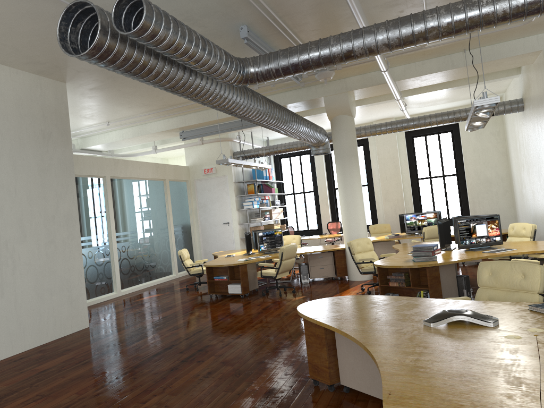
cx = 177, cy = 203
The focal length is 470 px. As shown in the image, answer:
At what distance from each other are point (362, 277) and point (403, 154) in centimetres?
735

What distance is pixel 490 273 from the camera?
469cm

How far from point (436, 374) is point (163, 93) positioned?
325 inches

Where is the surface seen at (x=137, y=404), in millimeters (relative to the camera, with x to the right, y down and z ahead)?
(-395, 1949, 4592)

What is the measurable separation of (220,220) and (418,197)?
6.89 m

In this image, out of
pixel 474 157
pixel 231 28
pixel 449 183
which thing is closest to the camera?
pixel 231 28

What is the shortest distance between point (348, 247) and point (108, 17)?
6726mm

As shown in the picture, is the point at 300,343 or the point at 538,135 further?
the point at 538,135

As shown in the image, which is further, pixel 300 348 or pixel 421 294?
pixel 421 294

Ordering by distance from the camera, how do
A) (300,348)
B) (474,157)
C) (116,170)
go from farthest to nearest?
(474,157) > (116,170) > (300,348)

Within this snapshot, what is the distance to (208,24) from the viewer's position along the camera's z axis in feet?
21.8

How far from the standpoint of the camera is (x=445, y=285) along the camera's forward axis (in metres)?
7.23

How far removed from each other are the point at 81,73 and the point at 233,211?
26.5 feet

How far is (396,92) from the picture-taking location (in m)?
10.2

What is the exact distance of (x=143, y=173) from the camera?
1333 centimetres

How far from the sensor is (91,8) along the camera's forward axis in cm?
449

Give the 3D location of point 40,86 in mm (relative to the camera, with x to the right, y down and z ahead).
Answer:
(-2344, -2009, 8045)

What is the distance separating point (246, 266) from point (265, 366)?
464 cm

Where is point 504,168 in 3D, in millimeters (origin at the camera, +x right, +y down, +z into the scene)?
(10092, -1092, 14561)

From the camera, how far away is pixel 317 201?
17558 millimetres

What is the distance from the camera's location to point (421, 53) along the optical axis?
900 cm

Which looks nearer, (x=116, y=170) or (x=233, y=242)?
(x=116, y=170)

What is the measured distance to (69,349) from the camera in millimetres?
6962
